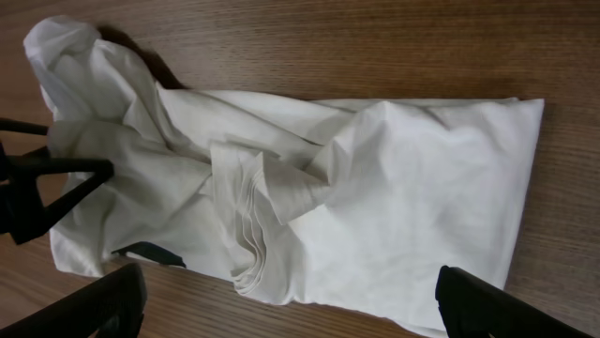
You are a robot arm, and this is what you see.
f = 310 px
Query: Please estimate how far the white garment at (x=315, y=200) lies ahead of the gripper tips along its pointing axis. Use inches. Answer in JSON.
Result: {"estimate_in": 4}
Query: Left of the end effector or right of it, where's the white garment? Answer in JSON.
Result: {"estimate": "right"}
